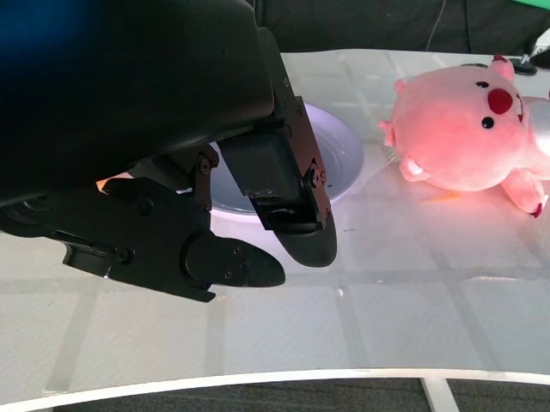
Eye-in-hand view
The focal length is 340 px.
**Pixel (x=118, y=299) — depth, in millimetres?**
Approx. 234 millimetres

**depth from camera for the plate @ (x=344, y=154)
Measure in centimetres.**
Approx. 34.5 centimetres

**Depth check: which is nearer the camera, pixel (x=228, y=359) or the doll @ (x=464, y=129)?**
Pixel (x=228, y=359)

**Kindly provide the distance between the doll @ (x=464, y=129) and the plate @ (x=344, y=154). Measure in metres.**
Approx. 0.110 metres

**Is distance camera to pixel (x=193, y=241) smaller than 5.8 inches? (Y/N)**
Y

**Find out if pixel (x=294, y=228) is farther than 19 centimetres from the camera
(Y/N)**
N

